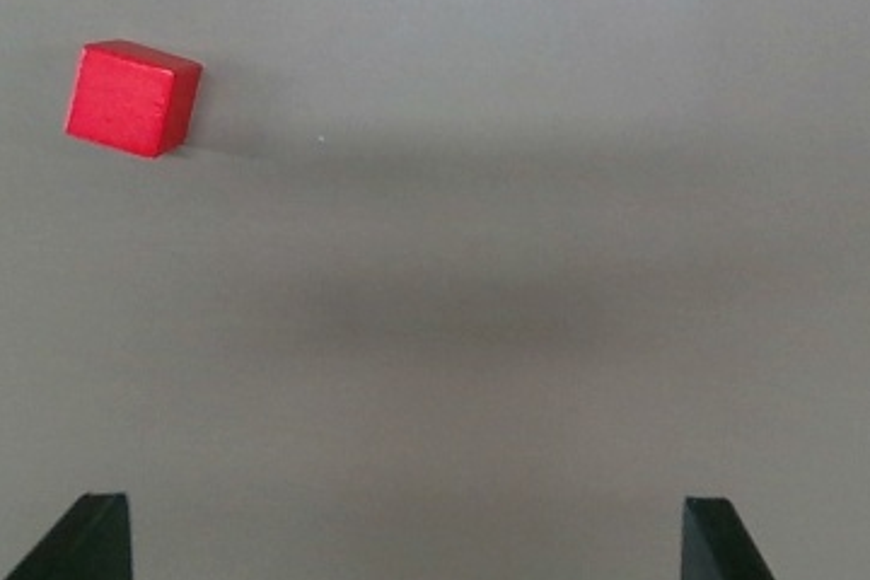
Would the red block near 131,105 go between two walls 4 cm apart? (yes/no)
no
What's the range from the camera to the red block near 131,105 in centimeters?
49.1 cm
